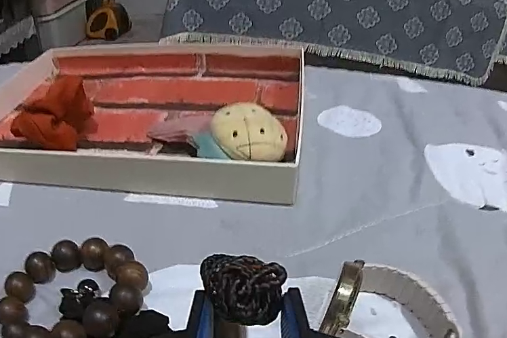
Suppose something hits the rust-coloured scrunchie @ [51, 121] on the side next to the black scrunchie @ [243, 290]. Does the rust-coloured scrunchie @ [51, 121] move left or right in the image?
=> left
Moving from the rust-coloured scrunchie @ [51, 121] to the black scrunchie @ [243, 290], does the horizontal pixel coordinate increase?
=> yes
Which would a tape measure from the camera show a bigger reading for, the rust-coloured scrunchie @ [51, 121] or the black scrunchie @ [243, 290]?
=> the rust-coloured scrunchie
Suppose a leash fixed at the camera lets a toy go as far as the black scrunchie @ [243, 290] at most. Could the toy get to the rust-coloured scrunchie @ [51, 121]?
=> no
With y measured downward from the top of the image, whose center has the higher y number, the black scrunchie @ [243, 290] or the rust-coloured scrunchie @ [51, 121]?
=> the black scrunchie
